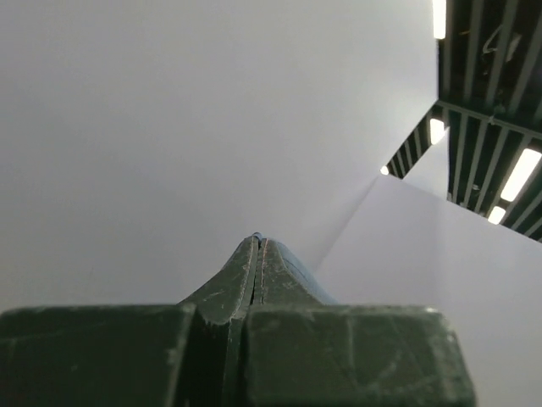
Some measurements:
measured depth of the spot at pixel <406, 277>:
0.87 meters
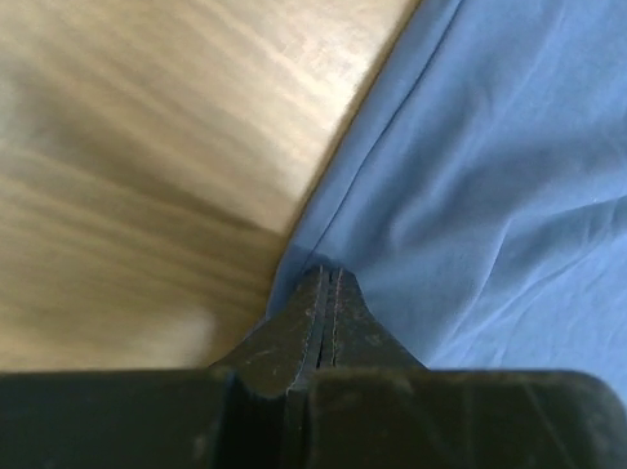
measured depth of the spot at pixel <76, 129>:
0.11 meters
